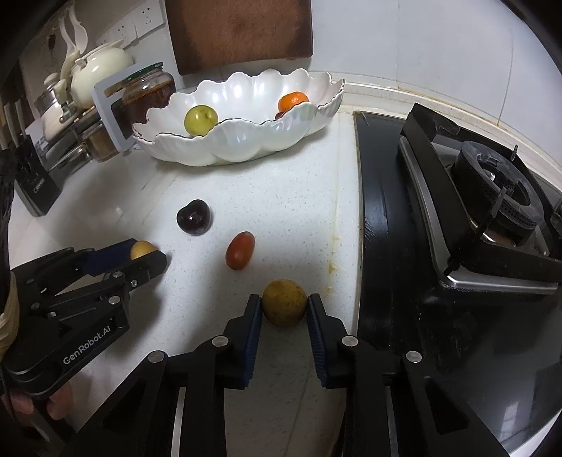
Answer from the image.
Input: How far is the stove @ x=457, y=225 from me, looking through this camera? Tell me briefly.
Output: Roughly 103 millimeters.
Input: How far is point x=121, y=245 from me, looking through this camera? Tell me briefly.
Output: 140 millimeters or so.
Input: distance from camera to point x=134, y=307? Tell me briefly.
Output: Estimated at 135 millimeters.
Input: what is distance of point x=190, y=324 to the camera
Tell me briefly.
Output: Approximately 126 millimeters.
Input: Along the viewing direction, how far away is point x=144, y=165? Answer in a sentence.
Output: Its depth is about 269 millimeters.
Input: distance from camera to point x=158, y=282? Answer in a sentence.
Output: That's 148 millimeters.
Input: For point x=416, y=100 and point x=326, y=311, which is farther from the camera? Tell me briefly.
Output: point x=416, y=100
